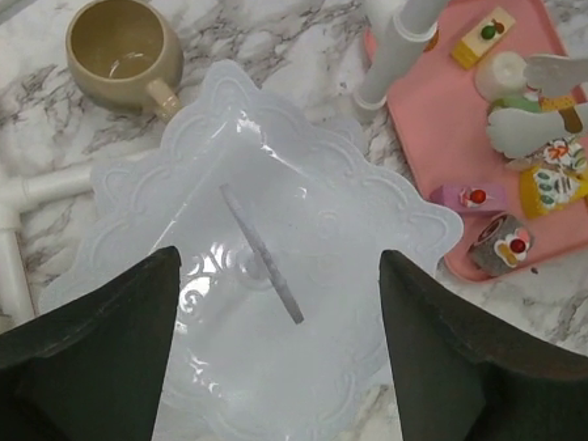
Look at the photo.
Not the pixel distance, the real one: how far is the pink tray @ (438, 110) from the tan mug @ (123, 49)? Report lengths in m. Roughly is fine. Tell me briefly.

distance from the pink tray @ (438, 110) to the tan mug @ (123, 49) is roughly 0.33 meters

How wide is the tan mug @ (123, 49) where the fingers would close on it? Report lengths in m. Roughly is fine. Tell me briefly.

The estimated width of the tan mug @ (123, 49) is 0.10 meters.

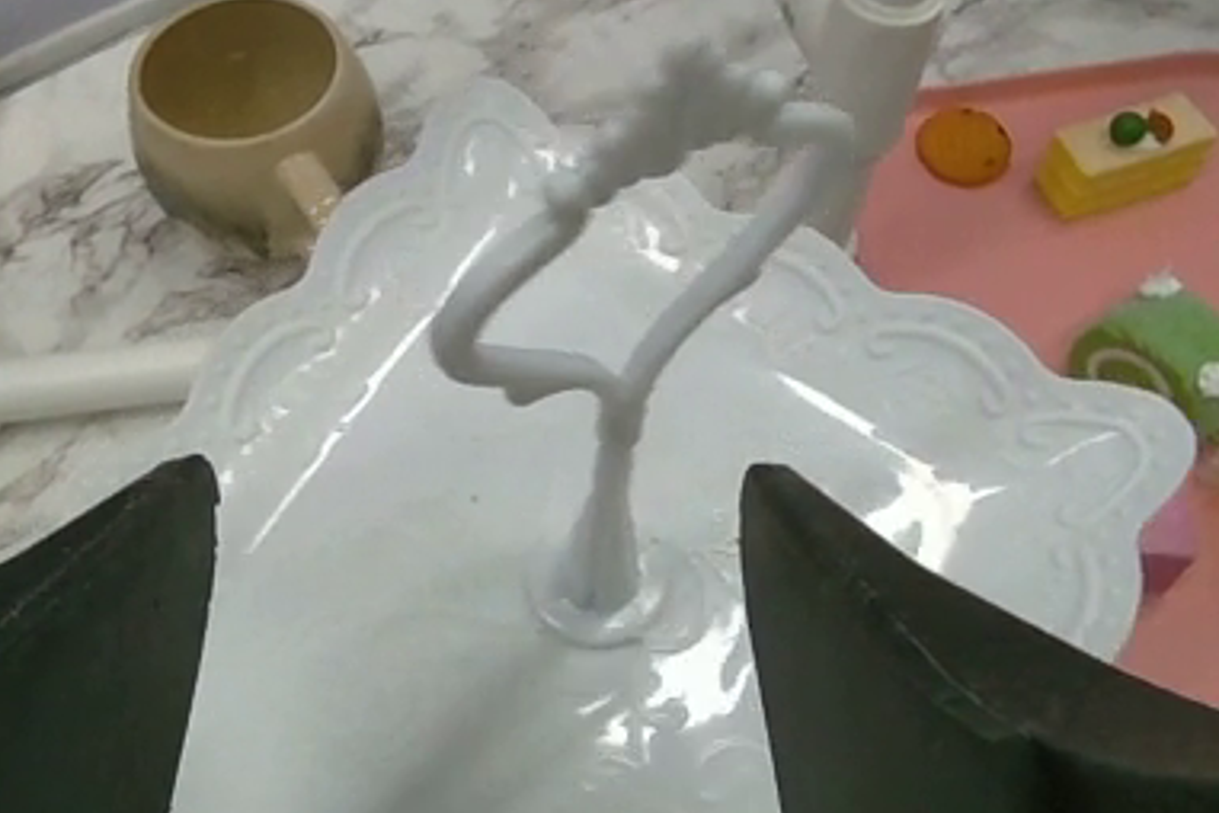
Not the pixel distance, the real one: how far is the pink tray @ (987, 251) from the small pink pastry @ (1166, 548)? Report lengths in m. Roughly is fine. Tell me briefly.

distance from the pink tray @ (987, 251) to the small pink pastry @ (1166, 548) is roughly 0.16 meters

